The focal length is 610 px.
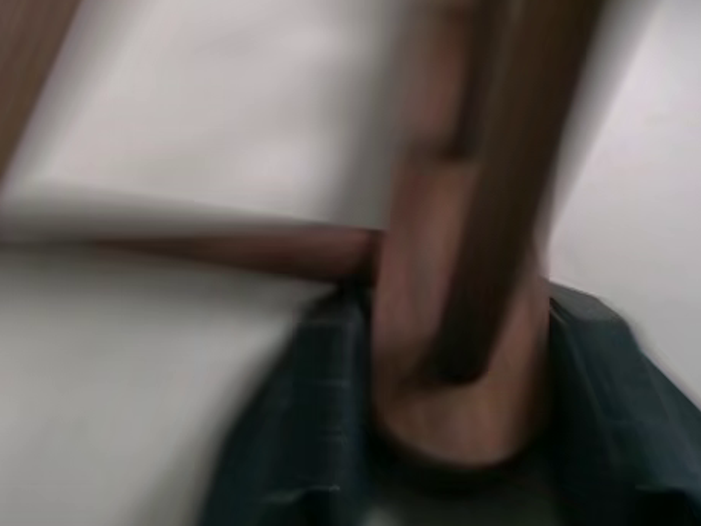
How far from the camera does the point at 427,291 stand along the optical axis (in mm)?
83

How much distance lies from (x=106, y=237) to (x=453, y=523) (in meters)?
0.074

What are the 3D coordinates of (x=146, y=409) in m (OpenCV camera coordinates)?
(-0.032, 0.023, 0.096)

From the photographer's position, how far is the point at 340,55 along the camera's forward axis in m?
0.138

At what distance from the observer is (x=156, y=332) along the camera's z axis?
0.335ft

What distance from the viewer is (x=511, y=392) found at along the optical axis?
0.073 m

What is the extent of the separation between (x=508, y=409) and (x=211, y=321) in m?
0.050

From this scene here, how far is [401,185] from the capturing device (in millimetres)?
96

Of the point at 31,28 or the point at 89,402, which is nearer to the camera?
the point at 89,402

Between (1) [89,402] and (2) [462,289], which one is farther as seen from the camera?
(1) [89,402]

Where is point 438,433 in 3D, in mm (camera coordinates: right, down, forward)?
(11, 20, 72)

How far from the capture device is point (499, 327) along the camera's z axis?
71mm

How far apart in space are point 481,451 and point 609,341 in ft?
0.067

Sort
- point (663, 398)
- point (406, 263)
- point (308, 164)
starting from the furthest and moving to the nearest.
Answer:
point (308, 164) > point (406, 263) > point (663, 398)

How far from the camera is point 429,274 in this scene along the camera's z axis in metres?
0.085

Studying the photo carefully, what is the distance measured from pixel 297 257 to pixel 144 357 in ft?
0.099

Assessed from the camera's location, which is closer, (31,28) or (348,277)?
(348,277)

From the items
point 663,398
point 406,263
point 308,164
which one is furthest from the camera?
point 308,164

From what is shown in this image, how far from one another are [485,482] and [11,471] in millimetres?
70

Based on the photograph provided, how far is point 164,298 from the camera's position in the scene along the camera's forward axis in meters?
0.102

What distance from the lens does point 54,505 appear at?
9.0cm

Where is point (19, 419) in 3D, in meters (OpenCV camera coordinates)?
(-0.052, 0.025, 0.097)

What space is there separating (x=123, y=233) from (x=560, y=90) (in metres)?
0.083
